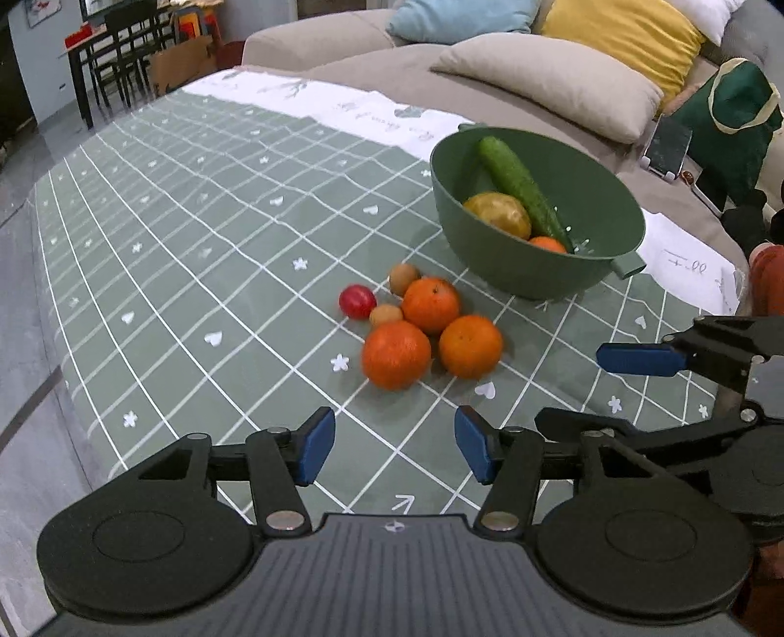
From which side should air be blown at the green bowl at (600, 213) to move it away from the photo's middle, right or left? Left.
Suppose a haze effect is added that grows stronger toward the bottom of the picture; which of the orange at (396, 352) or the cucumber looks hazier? The orange.
